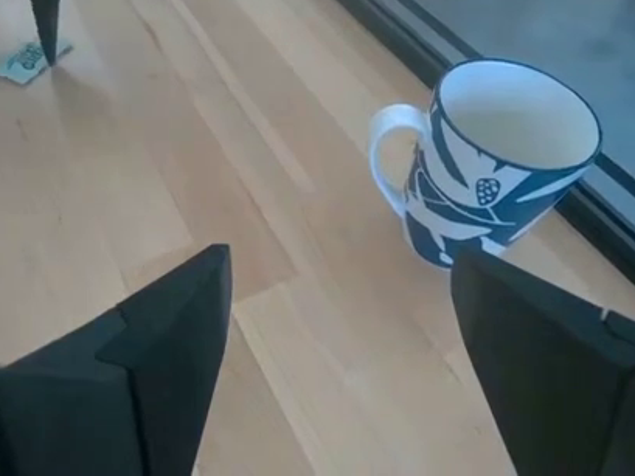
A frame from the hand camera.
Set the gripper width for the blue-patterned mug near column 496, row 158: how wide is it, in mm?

121 mm

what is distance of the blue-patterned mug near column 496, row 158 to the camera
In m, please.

0.234 m

